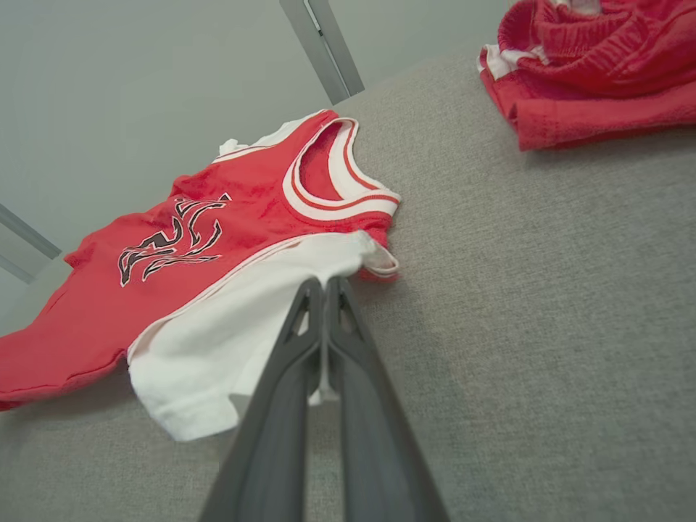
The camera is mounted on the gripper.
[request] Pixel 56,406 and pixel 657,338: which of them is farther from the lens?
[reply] Pixel 56,406.
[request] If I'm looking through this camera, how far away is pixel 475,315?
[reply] 15.9 centimetres.
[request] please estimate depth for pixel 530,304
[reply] 15.3 centimetres.
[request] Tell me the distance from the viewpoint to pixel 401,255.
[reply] 19.4 centimetres.
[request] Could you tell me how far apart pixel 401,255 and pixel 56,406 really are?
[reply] 28.6 centimetres.
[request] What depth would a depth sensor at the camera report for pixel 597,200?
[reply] 16.7 centimetres.
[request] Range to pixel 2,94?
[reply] 60.5 centimetres.
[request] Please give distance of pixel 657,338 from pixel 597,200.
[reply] 6.6 centimetres.
